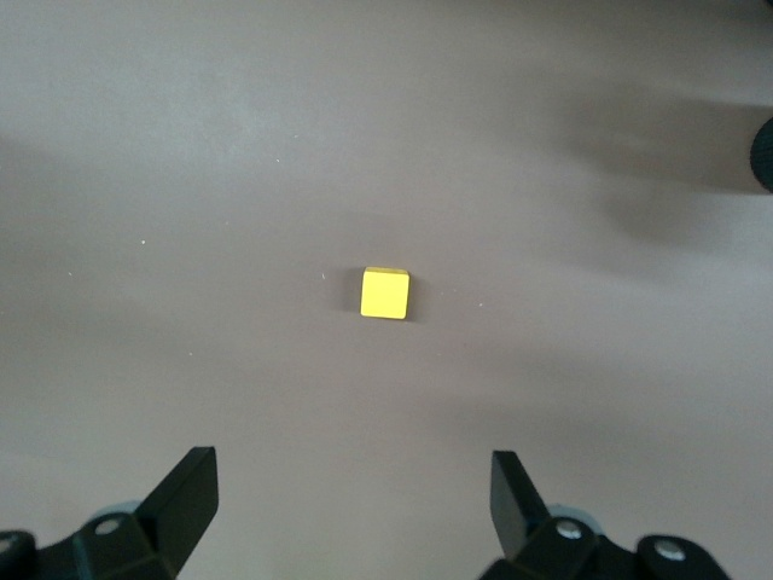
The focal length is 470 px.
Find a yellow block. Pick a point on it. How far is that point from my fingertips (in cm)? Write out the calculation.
Where the fingertips would meet: pixel (358, 462), depth ≈ 16.4 cm
Yellow block: pixel (384, 286), depth ≈ 51.4 cm
Ahead = object depth - fingertip depth = 51.4 - 16.4 = 35.0 cm
Right of the fingertips ≈ 0.5 cm
Down from the fingertips ≈ -6.5 cm
Distance = √(ahead² + right² + down²) = √(35.0² + 0.5² + (-6.5)²) = 35.6 cm
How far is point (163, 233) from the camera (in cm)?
56.1
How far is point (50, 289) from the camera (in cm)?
57.7
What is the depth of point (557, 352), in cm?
57.1
